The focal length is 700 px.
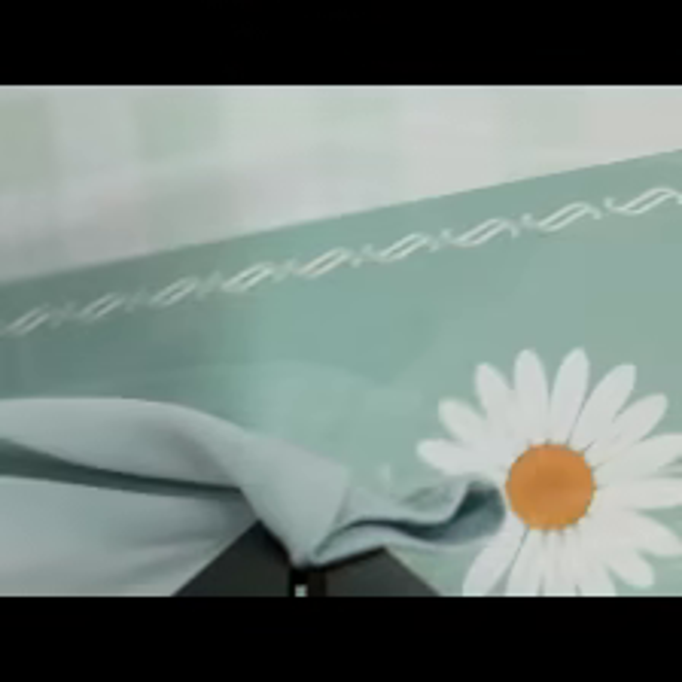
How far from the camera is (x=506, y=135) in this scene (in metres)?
0.311

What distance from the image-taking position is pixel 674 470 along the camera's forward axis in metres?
0.312

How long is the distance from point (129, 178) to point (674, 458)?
27.8 cm

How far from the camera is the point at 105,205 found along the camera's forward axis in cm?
32.7

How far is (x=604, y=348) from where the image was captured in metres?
0.312

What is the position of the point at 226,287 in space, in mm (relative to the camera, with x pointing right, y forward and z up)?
(-32, 325, 43)

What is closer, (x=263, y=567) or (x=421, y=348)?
(x=263, y=567)

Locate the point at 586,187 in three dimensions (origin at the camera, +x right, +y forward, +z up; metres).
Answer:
(0.128, 0.309, 0.085)

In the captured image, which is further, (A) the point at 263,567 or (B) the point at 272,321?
(B) the point at 272,321

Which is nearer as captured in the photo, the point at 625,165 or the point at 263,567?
the point at 263,567

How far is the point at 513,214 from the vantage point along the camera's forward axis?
12.30 inches

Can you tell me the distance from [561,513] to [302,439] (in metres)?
0.122

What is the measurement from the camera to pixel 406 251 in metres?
0.317

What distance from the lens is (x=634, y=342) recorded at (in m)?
0.310

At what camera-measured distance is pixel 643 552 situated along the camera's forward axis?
315 millimetres

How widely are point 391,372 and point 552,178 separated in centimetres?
11.2

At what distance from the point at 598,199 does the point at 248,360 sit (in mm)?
172

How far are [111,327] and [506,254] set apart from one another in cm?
18.6

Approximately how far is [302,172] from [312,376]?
0.307ft

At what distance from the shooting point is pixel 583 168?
30.9cm

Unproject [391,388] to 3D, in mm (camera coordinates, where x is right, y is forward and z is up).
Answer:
(44, 321, -4)
